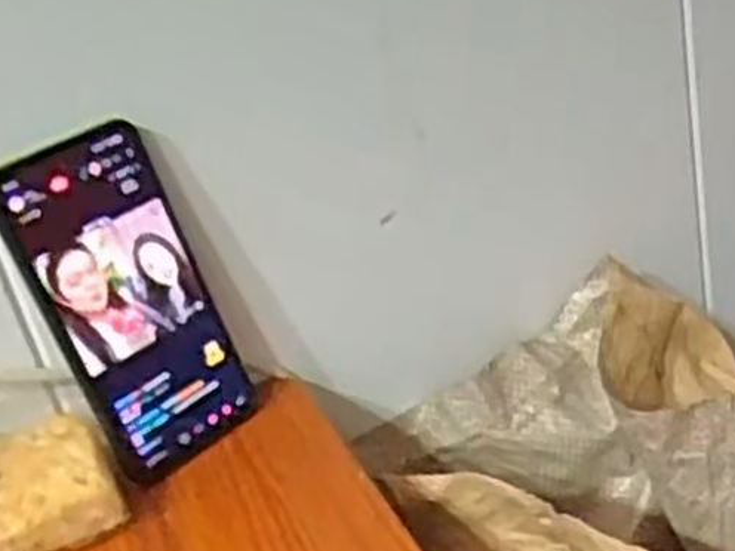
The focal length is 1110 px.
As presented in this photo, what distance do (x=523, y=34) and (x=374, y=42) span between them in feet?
0.272

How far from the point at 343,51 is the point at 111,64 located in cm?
16.7

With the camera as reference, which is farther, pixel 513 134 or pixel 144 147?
pixel 513 134

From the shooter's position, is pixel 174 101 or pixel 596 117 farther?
pixel 174 101

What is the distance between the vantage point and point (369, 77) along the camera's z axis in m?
0.619

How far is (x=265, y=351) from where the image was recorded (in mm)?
634

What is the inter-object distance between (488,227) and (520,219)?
22 millimetres

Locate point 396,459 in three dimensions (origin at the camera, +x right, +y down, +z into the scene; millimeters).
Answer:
(19, 115, 692)

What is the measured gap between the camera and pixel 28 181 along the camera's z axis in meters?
0.528

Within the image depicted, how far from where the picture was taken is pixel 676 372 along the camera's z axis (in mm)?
627

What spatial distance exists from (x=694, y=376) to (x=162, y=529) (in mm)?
307

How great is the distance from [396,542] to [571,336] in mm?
245

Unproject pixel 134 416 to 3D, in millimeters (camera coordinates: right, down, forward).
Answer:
(-111, 69, 563)

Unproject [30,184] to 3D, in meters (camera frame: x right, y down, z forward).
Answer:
(-0.147, -0.040, 0.528)

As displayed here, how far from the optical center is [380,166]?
68.1 cm

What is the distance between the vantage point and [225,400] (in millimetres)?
600

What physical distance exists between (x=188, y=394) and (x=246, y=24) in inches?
8.01

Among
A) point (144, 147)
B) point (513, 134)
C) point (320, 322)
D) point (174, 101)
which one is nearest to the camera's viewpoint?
point (144, 147)

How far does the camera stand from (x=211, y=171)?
0.737 m

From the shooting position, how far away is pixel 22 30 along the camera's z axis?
70.6 centimetres

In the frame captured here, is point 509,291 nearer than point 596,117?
No

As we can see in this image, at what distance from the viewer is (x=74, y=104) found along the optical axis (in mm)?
739

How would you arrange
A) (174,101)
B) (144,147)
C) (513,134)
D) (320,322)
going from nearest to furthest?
(144,147), (513,134), (174,101), (320,322)
